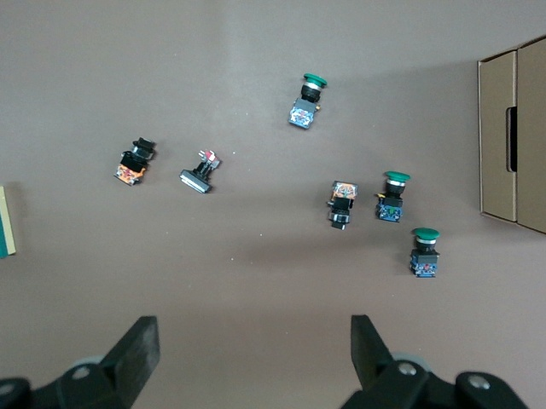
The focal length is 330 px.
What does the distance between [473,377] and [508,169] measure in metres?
0.472

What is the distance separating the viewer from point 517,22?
19.51 inches

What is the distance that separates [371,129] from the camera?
530 mm

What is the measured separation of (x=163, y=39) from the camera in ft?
1.691

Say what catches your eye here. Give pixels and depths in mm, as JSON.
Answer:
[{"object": "cardboard box", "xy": [517, 137], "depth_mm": 444}, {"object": "thinner strip", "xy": [5, 221], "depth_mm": 570}]

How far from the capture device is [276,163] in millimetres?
546

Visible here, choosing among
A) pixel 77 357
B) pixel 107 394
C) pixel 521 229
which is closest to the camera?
pixel 107 394

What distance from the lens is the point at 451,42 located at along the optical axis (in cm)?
50.3

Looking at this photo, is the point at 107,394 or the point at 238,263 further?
the point at 238,263

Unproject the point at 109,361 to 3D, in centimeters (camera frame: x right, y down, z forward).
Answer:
(-5.8, 5.5, 11.5)

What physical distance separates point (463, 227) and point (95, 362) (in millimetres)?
583

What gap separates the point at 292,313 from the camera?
0.594 m

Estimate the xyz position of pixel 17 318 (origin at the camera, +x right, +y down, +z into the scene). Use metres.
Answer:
(-0.483, 0.211, 0.613)

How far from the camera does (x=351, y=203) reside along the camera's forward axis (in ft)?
1.753

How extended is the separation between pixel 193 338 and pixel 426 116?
560 millimetres

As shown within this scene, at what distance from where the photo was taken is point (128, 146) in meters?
0.548

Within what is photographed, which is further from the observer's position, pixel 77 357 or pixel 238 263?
pixel 77 357

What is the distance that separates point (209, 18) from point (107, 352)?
2.033 feet
